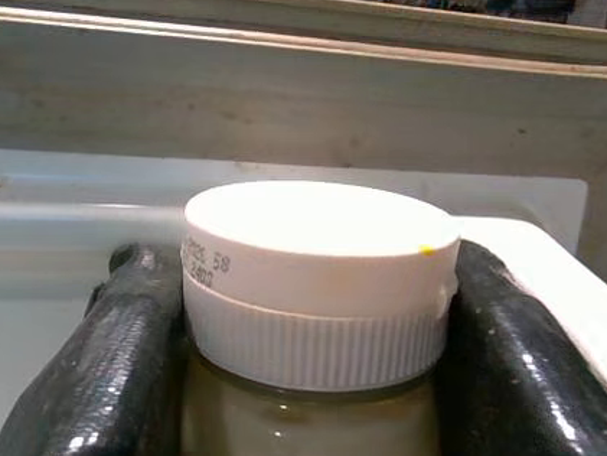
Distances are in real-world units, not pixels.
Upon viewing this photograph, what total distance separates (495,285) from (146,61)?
8.0cm

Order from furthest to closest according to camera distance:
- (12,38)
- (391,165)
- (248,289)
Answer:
1. (391,165)
2. (12,38)
3. (248,289)

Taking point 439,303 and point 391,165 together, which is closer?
point 439,303

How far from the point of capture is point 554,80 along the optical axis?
14.0 cm

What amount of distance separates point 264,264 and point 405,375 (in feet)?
0.073

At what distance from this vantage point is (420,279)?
6.7cm

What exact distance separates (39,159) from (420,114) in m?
0.085

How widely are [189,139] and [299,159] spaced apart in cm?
2.6

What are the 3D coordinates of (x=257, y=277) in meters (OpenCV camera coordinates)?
(-0.005, 0.006, 0.065)

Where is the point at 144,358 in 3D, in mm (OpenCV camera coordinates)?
(-18, 14, 62)

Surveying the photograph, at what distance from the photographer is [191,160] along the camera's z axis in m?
0.127

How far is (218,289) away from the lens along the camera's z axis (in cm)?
6.7

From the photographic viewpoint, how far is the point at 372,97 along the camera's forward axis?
0.131 m

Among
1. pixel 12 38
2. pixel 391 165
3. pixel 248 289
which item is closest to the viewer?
pixel 248 289

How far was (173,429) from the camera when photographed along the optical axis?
7.1 centimetres

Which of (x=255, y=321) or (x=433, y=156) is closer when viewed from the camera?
(x=255, y=321)

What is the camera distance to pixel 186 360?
0.074m

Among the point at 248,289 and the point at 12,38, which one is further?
the point at 12,38

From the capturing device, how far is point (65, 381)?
58mm

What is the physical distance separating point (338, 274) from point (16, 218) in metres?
0.075

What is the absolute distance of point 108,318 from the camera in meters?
0.068

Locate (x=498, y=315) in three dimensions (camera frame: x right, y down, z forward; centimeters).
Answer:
(2.3, 1.0, 7.0)

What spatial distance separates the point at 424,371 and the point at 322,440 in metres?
0.015
